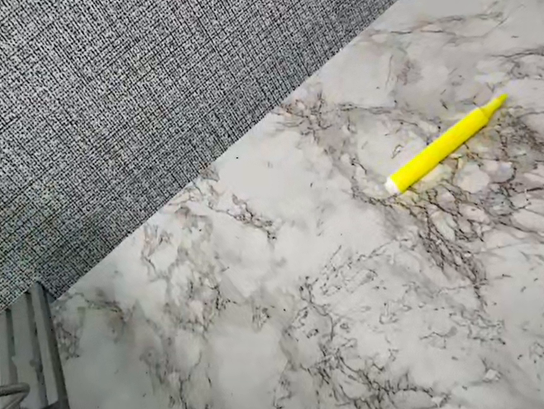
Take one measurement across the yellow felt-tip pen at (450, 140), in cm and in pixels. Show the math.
Actual size ~ 12.2 cm
Edge pixels: (389, 190), (505, 96)
Apparent size = sqrt((505 - 389)**2 + (190 - 96)**2) = 149 px
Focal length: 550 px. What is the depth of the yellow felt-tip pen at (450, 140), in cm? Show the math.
Depth = focal length * actual size / apparent size = 550 * 12.2 / 149 = 45.0 cm
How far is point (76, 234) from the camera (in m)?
0.69
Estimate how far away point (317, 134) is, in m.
0.58
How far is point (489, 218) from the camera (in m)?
0.39
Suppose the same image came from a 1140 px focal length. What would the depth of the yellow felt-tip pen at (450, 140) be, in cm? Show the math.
Depth = focal length * actual size / apparent size = 1140 * 12.2 / 149 = 93.3 cm
